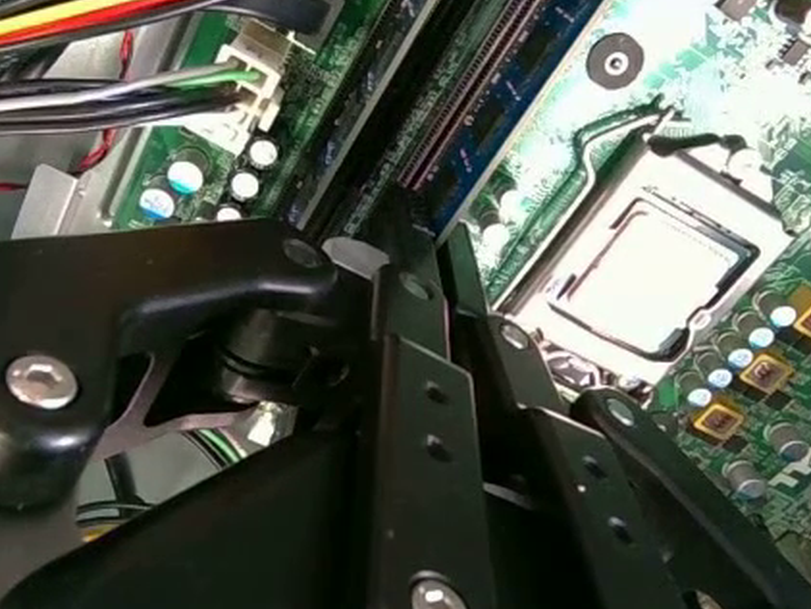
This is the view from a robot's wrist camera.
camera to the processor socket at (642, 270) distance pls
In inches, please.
It's about 7.1 in away.
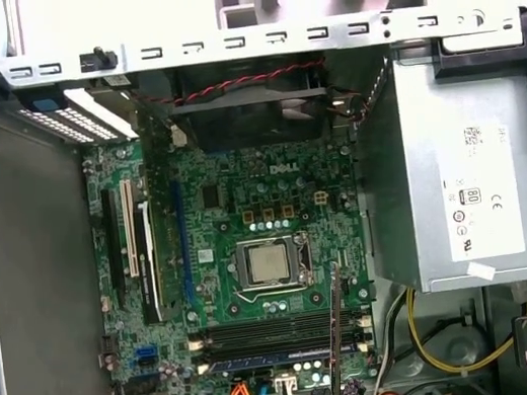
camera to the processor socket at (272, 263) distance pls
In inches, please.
It's about 14.2 in away.
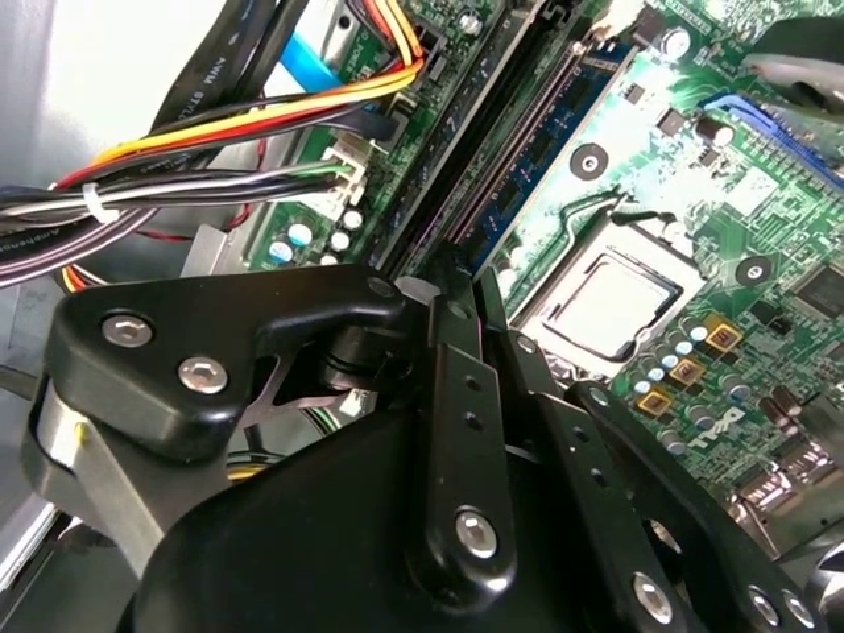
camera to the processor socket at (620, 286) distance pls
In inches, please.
It's about 7.2 in away.
